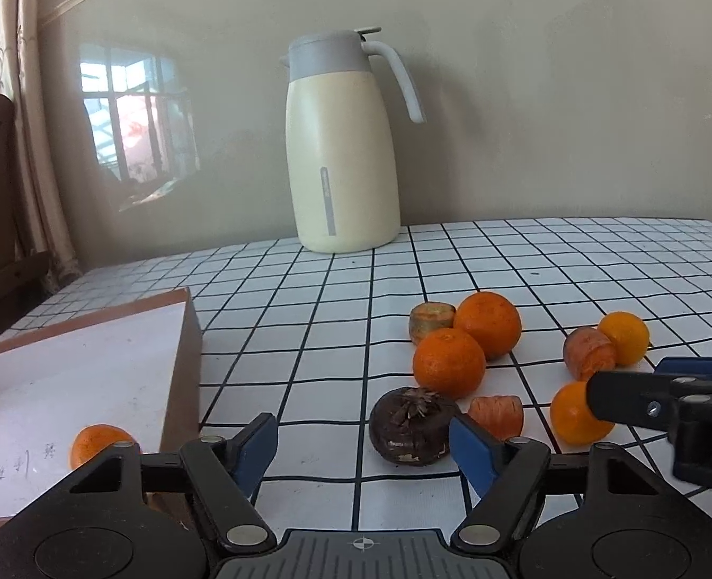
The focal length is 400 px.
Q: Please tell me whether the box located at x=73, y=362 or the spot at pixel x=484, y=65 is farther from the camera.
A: The spot at pixel x=484, y=65
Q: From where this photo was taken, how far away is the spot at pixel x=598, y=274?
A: 337 millimeters
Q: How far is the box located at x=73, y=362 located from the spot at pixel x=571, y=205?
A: 676 millimeters
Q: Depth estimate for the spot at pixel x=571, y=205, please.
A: 555 millimeters
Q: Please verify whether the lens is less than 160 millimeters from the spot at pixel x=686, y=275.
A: No
